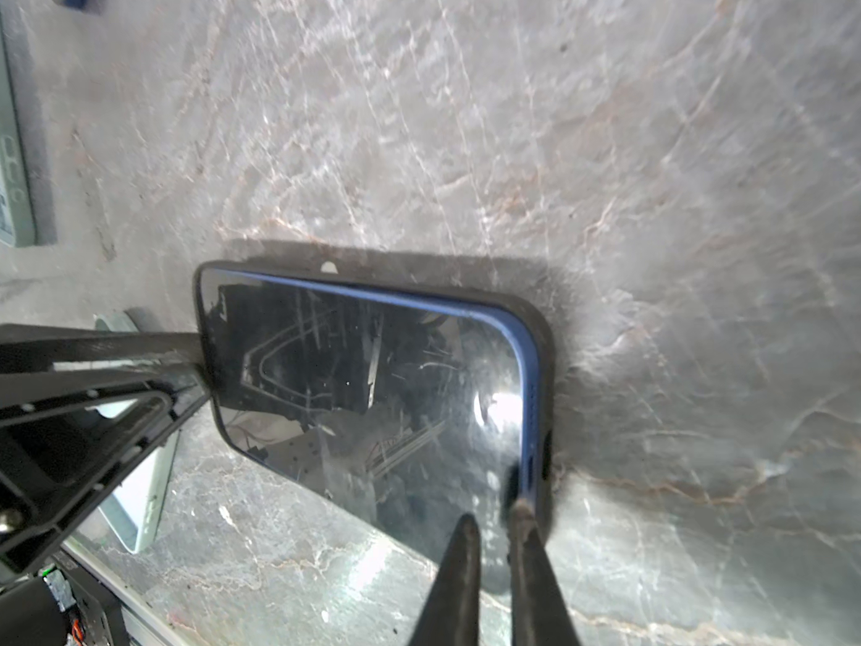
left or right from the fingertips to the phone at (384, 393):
Left
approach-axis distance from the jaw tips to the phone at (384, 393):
33 mm
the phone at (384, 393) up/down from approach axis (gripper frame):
12 mm up
